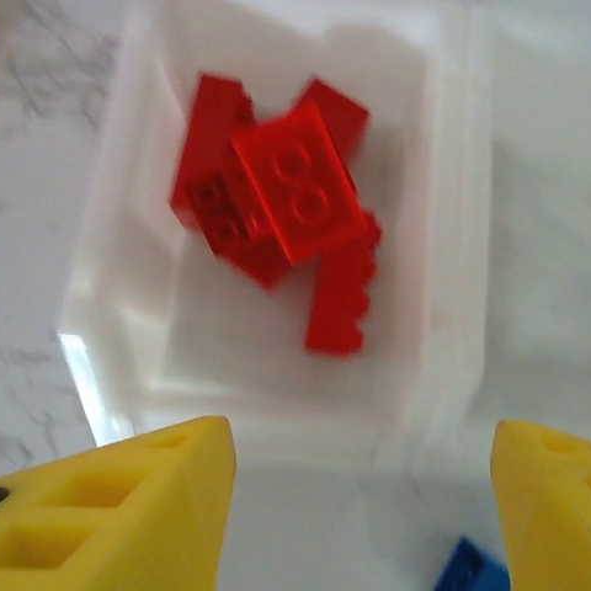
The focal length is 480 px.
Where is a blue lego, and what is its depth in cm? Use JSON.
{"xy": [472, 571], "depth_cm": 20.2}
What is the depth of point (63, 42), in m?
0.241
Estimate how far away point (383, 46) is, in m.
0.195
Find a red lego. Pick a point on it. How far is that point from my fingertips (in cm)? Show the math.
Where the fingertips would meet: pixel (363, 443), depth ~ 9.5 cm
Red lego: pixel (345, 117), depth ~ 21.7 cm
Forward = object depth - fingertip depth = 21.7 - 9.5 = 12.2 cm
Right of the fingertips ~ -0.7 cm
Down from the fingertips ~ -10.9 cm
Distance = sqrt(forward**2 + right**2 + down**2) = sqrt(12.2**2 + (-0.7)**2 + (-10.9)**2) = 16.4 cm
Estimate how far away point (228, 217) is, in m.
0.186
